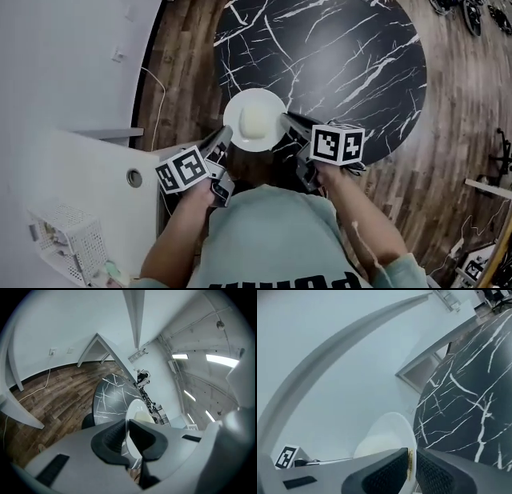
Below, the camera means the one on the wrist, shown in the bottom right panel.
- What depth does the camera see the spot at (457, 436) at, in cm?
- approx. 18.4 centimeters
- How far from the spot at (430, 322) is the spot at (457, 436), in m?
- approx. 2.646 meters
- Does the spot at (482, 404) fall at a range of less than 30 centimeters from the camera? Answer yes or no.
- yes
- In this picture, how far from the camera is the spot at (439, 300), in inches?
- approx. 109.8 inches
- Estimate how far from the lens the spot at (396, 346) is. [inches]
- approx. 55.5 inches
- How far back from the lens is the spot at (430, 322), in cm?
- approx. 202.1 centimeters
